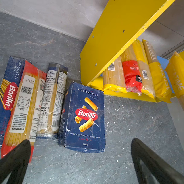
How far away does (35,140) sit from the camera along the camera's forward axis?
28.7 cm

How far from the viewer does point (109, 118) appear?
47.7 cm

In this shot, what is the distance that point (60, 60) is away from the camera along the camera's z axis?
0.46 metres

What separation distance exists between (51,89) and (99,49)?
0.701 ft

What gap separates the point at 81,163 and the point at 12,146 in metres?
0.22

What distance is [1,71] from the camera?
327 mm

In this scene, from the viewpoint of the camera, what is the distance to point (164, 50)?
776 millimetres

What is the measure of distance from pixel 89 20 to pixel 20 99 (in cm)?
47.2

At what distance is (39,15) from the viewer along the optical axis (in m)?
0.46

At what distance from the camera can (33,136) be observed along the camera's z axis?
28.2 centimetres

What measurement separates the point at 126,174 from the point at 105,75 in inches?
14.48

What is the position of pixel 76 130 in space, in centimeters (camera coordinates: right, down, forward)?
(-4.6, 10.3, 29.9)

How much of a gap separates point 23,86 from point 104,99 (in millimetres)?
343

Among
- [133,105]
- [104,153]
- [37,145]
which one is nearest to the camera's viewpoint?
[37,145]

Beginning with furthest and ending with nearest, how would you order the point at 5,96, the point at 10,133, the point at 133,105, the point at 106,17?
1. the point at 133,105
2. the point at 106,17
3. the point at 5,96
4. the point at 10,133

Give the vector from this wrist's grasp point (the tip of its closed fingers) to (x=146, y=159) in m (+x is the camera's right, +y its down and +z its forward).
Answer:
(0.050, -0.001, -0.014)

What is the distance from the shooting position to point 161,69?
45.1 cm

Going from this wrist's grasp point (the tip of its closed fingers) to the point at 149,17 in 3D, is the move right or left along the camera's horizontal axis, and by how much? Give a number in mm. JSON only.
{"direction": "right", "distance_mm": 119}

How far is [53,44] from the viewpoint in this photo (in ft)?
1.55

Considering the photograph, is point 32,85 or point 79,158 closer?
point 32,85

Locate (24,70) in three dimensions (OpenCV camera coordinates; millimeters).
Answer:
(-222, -67, 314)

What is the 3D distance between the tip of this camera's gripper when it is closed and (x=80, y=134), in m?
0.21

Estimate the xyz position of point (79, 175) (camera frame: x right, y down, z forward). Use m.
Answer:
(-0.044, 0.251, 0.341)

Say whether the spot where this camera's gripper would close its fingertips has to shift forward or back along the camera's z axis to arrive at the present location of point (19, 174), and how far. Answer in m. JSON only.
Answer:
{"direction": "back", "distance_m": 0.018}

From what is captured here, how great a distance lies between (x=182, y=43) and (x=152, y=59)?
0.42 meters

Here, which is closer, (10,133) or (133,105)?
(10,133)

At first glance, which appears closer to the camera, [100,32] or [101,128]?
[101,128]
